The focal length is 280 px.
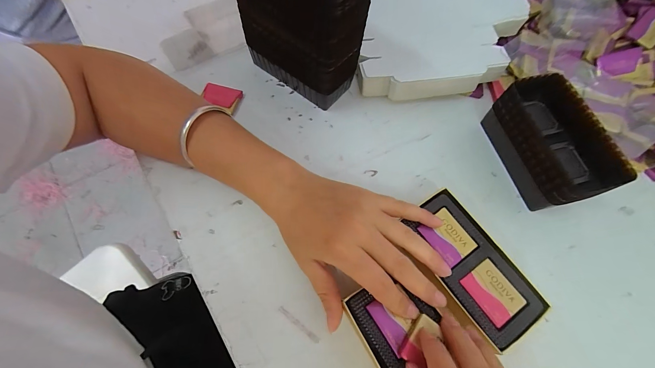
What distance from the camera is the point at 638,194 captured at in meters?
0.280

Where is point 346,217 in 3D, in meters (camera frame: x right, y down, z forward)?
(0.013, 0.024, 0.198)

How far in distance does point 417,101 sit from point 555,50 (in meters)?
0.180

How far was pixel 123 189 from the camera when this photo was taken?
1.000 m

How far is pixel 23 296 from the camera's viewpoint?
176 mm

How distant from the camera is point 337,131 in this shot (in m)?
0.293

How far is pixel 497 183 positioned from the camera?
27.8cm

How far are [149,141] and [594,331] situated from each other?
40.8 cm

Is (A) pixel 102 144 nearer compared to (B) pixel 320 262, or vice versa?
(B) pixel 320 262

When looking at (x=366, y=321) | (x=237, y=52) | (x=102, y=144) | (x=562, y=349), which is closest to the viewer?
(x=366, y=321)

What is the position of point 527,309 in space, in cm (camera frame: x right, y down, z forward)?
(14.5, 9.1, 20.2)

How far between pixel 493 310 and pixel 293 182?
0.176 meters

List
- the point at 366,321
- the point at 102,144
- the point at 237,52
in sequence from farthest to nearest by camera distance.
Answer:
1. the point at 102,144
2. the point at 237,52
3. the point at 366,321

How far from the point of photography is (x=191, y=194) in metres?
0.254

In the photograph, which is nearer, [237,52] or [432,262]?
[432,262]

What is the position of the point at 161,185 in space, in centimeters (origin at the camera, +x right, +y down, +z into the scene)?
(-15.3, 0.1, 25.7)

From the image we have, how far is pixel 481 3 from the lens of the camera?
32.1 centimetres

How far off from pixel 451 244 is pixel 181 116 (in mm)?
247

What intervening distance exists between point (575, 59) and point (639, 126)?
0.098m

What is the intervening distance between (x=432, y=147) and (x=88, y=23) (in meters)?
0.431

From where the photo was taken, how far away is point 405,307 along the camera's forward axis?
0.192 metres

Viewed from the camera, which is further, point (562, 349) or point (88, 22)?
point (88, 22)

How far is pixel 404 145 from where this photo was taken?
289 mm
